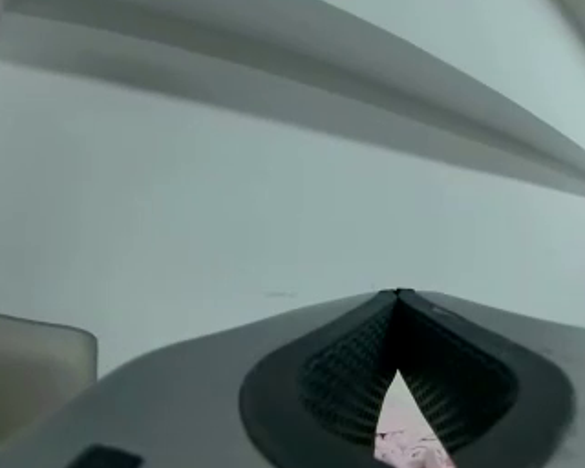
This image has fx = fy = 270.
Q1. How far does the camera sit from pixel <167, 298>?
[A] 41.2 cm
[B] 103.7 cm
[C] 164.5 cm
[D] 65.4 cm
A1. A

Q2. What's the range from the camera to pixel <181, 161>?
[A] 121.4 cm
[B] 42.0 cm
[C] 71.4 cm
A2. B

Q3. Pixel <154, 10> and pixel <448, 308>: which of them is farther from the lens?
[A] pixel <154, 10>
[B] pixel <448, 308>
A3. A

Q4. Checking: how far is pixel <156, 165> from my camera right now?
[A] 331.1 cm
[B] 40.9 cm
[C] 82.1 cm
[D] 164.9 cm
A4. B

